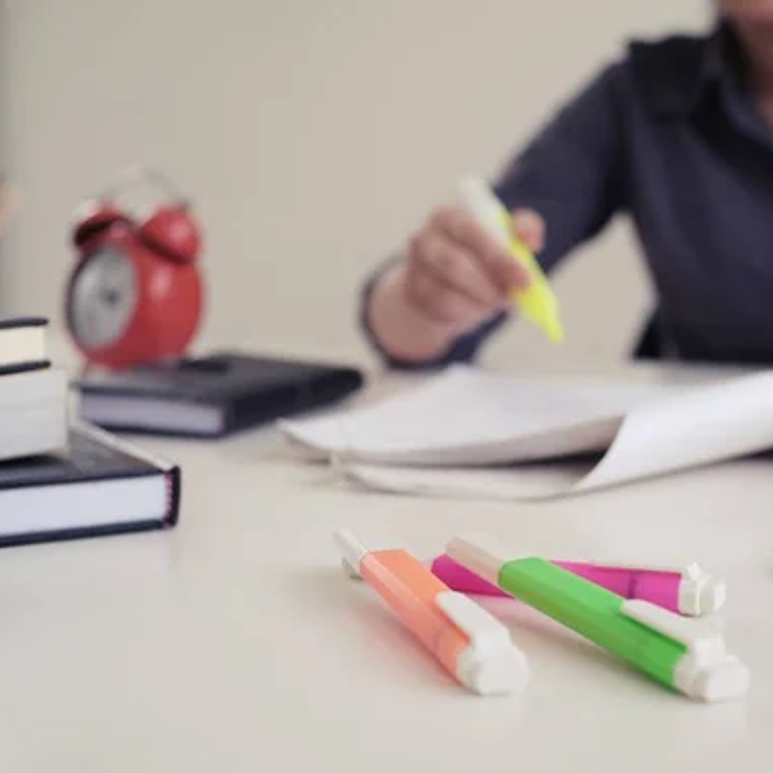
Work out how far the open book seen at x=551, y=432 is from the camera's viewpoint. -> 0.97 m.
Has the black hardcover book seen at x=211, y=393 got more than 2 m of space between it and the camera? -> No.
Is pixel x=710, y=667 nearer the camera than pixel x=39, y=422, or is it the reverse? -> Pixel x=710, y=667.
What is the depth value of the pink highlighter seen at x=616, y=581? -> 0.77 m.
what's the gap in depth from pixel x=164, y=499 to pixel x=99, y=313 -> 0.33 m.
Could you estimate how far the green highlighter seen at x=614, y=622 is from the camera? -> 0.72 m.
